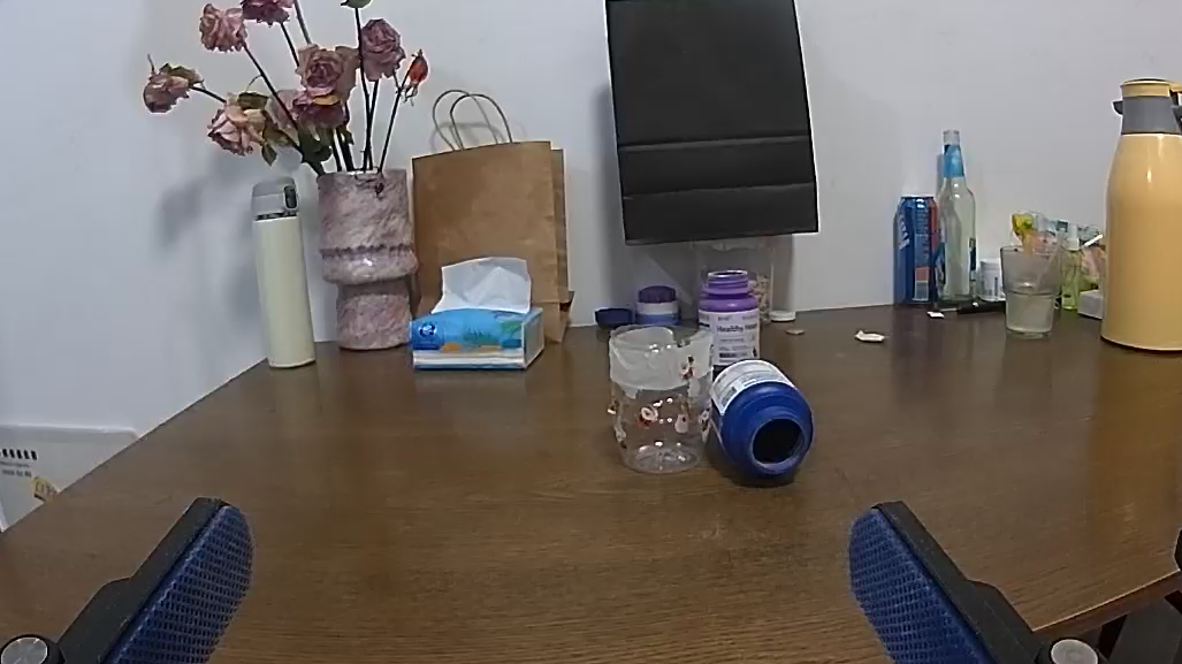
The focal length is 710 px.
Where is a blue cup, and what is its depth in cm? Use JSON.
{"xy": [757, 421], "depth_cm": 42.1}
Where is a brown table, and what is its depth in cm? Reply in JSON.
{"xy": [462, 555], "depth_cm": 37.4}
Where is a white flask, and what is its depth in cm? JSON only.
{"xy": [284, 290], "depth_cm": 84.1}
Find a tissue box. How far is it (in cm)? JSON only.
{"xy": [478, 334], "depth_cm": 78.0}
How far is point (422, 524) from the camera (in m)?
0.414
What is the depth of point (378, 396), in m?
0.704
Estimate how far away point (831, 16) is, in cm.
95.4
